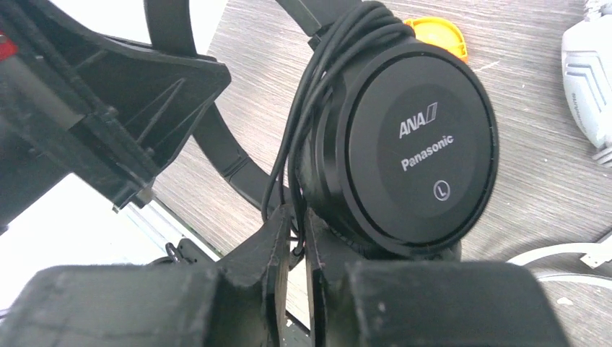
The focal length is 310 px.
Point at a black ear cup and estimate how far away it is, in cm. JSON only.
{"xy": [400, 153], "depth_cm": 9.6}
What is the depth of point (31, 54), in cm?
10.2
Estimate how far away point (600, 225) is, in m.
0.28
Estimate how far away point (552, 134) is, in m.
0.30
